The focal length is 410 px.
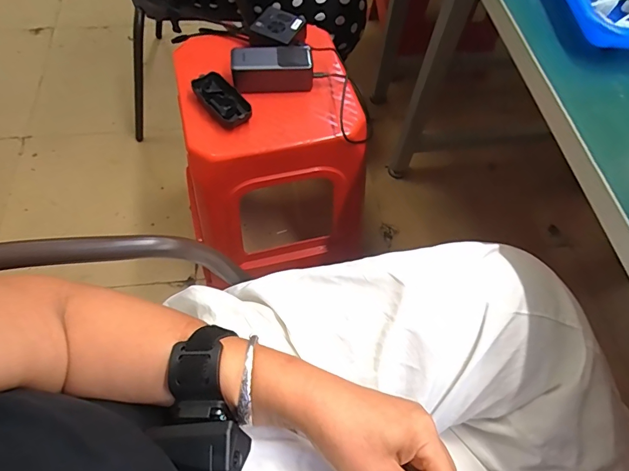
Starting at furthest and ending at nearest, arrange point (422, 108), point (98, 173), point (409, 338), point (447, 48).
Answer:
point (98, 173), point (422, 108), point (447, 48), point (409, 338)

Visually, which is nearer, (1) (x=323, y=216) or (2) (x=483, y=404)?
(2) (x=483, y=404)

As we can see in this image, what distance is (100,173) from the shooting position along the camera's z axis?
1.243 metres

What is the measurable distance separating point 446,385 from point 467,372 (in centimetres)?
2.2

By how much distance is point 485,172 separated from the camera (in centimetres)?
124.2

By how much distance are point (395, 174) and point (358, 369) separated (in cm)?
92.9

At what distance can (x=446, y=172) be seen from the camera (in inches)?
48.98

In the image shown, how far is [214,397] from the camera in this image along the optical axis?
0.283 metres

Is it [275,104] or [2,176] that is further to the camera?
[2,176]

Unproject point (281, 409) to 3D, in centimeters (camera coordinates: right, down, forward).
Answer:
(-2.1, 11.4, 26.9)

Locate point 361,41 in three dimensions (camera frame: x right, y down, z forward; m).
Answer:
(0.176, -0.721, 1.525)

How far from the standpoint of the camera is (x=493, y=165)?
1250 mm

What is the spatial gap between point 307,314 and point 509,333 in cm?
17.9

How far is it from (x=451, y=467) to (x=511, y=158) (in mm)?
1175

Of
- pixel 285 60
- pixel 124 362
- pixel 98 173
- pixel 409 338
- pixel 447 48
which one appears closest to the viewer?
pixel 124 362

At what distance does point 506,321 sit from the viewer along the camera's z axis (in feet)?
1.152

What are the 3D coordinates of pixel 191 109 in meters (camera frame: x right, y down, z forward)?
(-0.206, -0.211, 0.685)

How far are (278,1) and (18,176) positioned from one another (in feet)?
3.075

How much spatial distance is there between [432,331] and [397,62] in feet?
3.695

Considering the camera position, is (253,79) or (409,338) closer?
(409,338)

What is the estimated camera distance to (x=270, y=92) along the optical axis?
69.5cm

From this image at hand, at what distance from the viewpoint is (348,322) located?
1.245 ft

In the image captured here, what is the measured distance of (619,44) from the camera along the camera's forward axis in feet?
1.156
